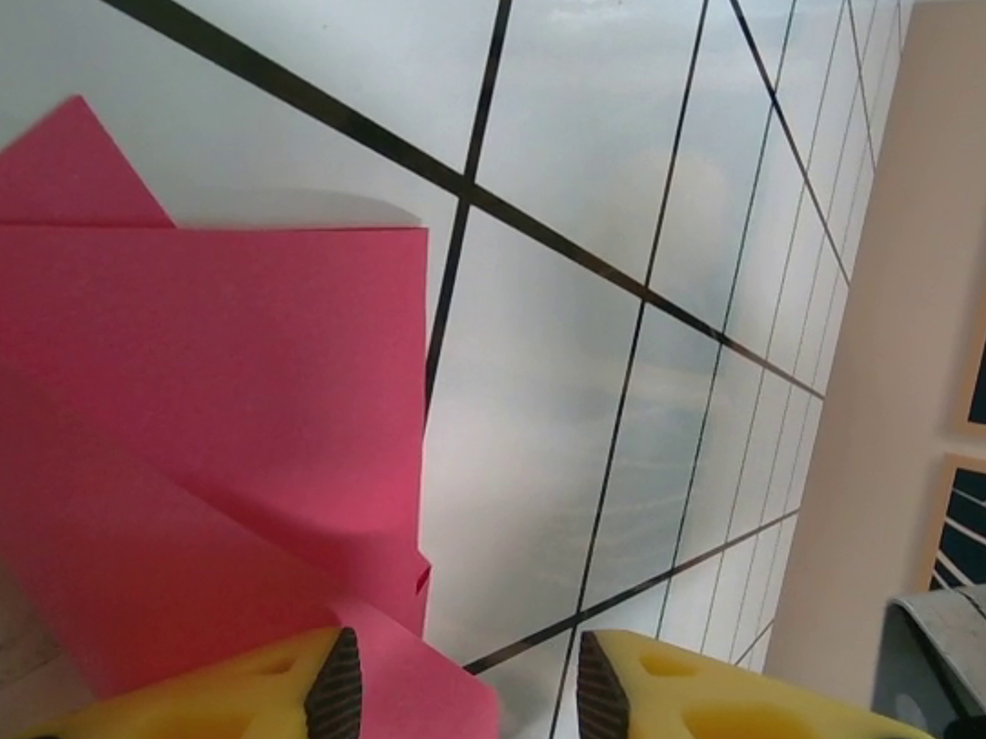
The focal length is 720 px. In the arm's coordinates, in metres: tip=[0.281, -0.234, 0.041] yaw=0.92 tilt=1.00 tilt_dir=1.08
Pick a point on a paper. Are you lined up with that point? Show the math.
Paper: at (104, 499)
Where the gripper would land if it went straight down: (364, 616)
Gap right in the image: about -0.030 m
Gap up in the image: about 0.028 m
Image right, in the arm's axes = (cos(yaw), sin(yaw)) = (cos(0.92), sin(0.92)) = (0.606, 0.796)
Image up, in the arm's axes = (-sin(yaw), cos(yaw)) = (-0.796, 0.606)
Move = gap right * image right + gap up * image up = -0.030 * (0.606, 0.796) + 0.028 * (-0.796, 0.606) = (-0.040, -0.007) m
Target = tip + move = (0.281, -0.234) + (-0.040, -0.007) = (0.241, -0.241) m
Length of the move = sqrt((-0.040)^2 + (-0.007)^2) = 0.041 m
Lined up (within 0.02 m)? 0.041 >= 0.02, so no
